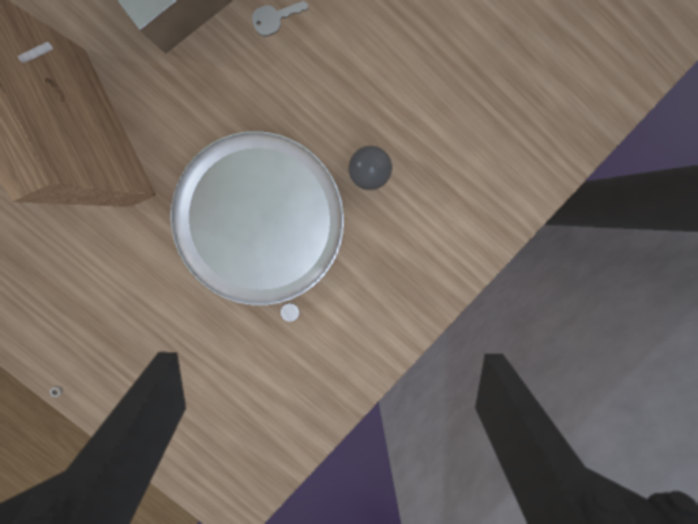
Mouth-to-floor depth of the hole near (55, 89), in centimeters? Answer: about 0.4 cm
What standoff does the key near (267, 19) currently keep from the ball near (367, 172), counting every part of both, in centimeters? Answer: about 13.1 cm
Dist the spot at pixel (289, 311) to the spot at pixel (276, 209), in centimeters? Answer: about 10.0 cm
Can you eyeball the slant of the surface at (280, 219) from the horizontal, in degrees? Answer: about 0°
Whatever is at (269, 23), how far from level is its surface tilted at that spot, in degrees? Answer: about 1°
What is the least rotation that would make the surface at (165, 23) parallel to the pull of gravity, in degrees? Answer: about 0°
